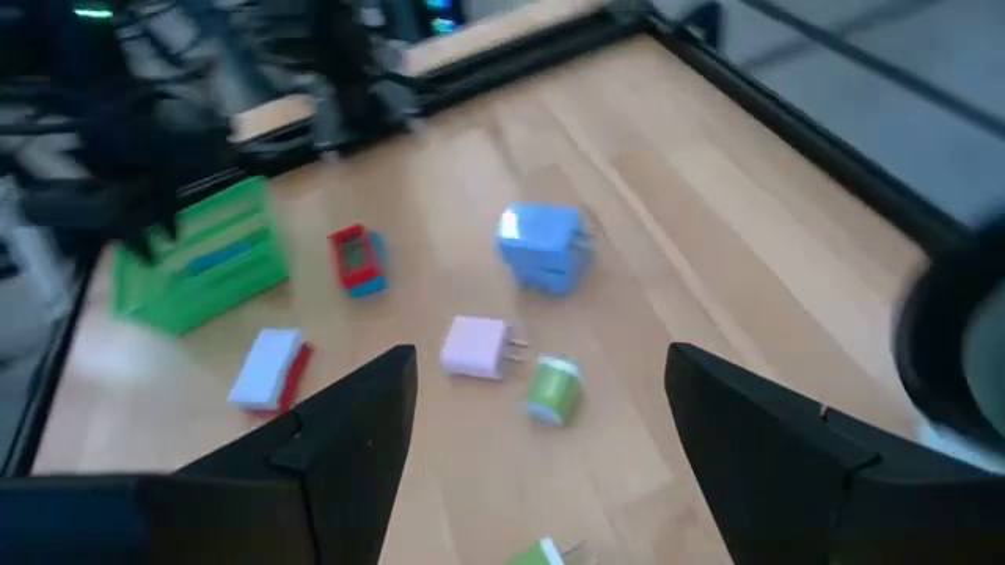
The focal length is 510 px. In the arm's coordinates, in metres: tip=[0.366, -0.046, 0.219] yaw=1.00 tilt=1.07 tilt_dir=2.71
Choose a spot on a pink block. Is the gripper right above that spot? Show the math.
Pink block: at (476, 336)
Going straight down, the gripper lands: below the picture
Offset right in the picture ≈ -0.081 m
Offset up in the picture ≈ 0.151 m
Picture right, in the arm's axes = (cos(yaw), sin(yaw)) = (cos(1.00), sin(1.00)) = (0.540, 0.841)
Picture up, in the arm's axes = (-sin(yaw), cos(yaw)) = (-0.841, 0.540)
Move = offset right × picture right + offset up × picture up = -0.081 × (0.540, 0.841) + 0.151 × (-0.841, 0.540) = (-0.171, 0.013) m
Goal = tip + move = (0.366, -0.046) + (-0.171, 0.013) = (0.195, -0.033) m
Distance to move = √((-0.171)² + 0.013²) = 0.171 m
Lined up (within 0.02 m)? 0.171 ≥ 0.02, so no
